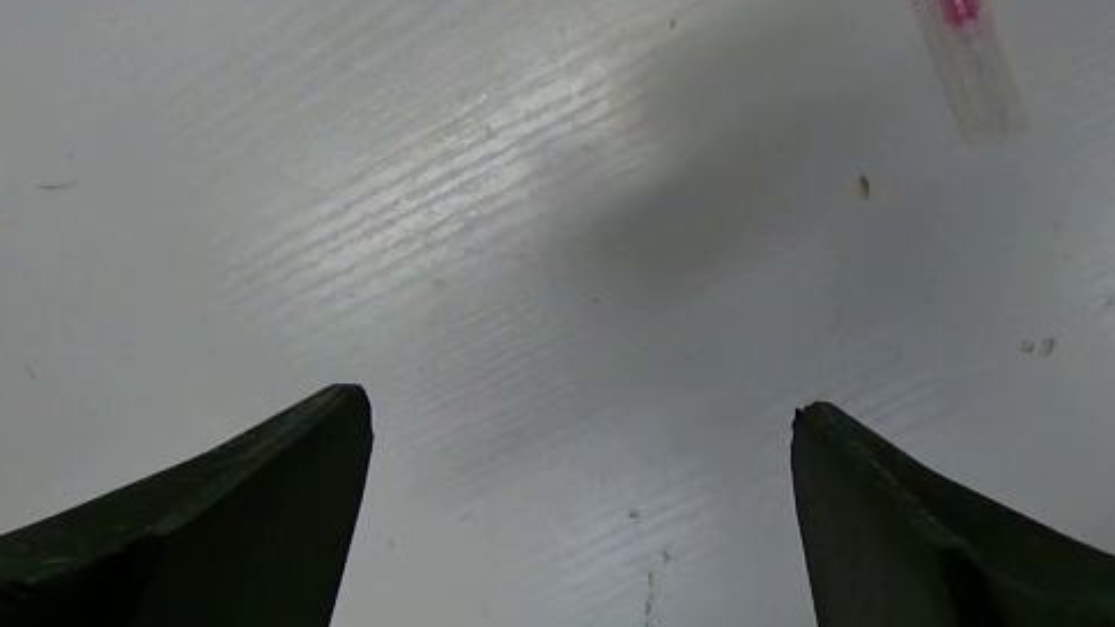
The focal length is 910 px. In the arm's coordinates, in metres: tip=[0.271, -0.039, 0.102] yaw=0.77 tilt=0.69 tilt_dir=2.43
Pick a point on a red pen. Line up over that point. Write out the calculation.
Red pen: pixel (950, 1)
Spot straight below the gripper: (615, 309)
Gap right in the picture ≈ 0.081 m
Gap up in the picture ≈ 0.079 m
Picture right, in the arm's axes = (cos(yaw), sin(yaw)) = (cos(0.77), sin(0.77)) = (0.718, 0.696)
Picture up, in the arm's axes = (-sin(yaw), cos(yaw)) = (-0.696, 0.718)
Move = gap right * picture right + gap up * picture up = 0.081 * (0.718, 0.696) + 0.079 * (-0.696, 0.718) = (0.003, 0.113) m
New position = tip + move = (0.271, -0.039) + (0.003, 0.113) = (0.274, 0.074) m
Length of the move = sqrt(0.003^2 + 0.113^2) = 0.113 m
Lined up to begin with (within 0.02 m)? 0.113 >= 0.02, so no
